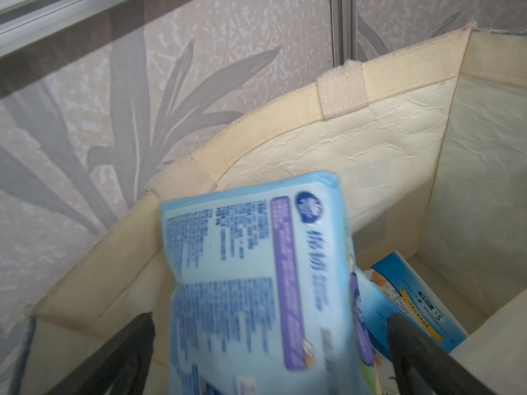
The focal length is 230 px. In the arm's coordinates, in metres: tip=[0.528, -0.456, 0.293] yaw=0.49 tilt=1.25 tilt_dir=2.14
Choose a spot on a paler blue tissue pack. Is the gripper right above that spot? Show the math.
Paler blue tissue pack: pixel (270, 336)
Where the gripper would land: (272, 326)
Gap right in the image ≈ 0.000 m
Gap up in the image ≈ -0.004 m
Image right, in the arm's axes = (cos(yaw), sin(yaw)) = (cos(0.49), sin(0.49)) = (0.882, 0.471)
Image up, in the arm's axes = (-sin(yaw), cos(yaw)) = (-0.471, 0.882)
Move = gap right · image right + gap up · image up = 0.000 · (0.882, 0.471) + (-0.004) · (-0.471, 0.882) = (0.002, -0.004) m
Target = tip + move = (0.528, -0.456) + (0.002, -0.004) = (0.530, -0.460) m
Length of the move = √(0.002² + (-0.004)²) = 0.004 m
Lined up (within 0.02 m)? 0.004 < 0.02, so yes
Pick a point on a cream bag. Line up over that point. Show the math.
Cream bag: pixel (456, 131)
Where the gripper would land: (272, 326)
Gap right in the image ≈ 0.158 m
Gap up in the image ≈ 0.152 m
Image right, in the arm's axes = (cos(yaw), sin(yaw)) = (cos(0.49), sin(0.49)) = (0.882, 0.471)
Image up, in the arm's axes = (-sin(yaw), cos(yaw)) = (-0.471, 0.882)
Move = gap right · image right + gap up · image up = 0.158 · (0.882, 0.471) + 0.152 · (-0.471, 0.882) = (0.068, 0.208) m
Target = tip + move = (0.528, -0.456) + (0.068, 0.208) = (0.596, -0.248) m
Length of the move = √(0.068² + 0.208²) = 0.219 m
Lined up before the move (within 0.02 m)? 0.219 ≥ 0.02, so no
